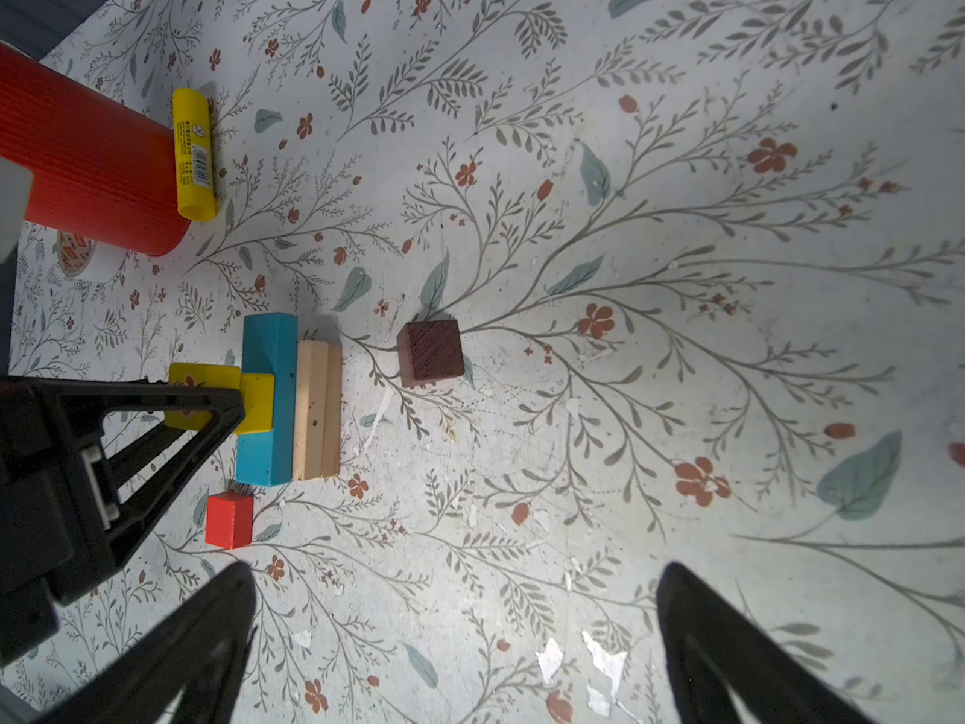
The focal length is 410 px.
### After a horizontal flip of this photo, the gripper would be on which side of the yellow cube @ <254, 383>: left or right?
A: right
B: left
B

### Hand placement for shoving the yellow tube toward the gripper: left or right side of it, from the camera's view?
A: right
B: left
B

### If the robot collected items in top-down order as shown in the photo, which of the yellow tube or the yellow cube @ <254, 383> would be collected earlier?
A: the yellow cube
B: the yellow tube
B

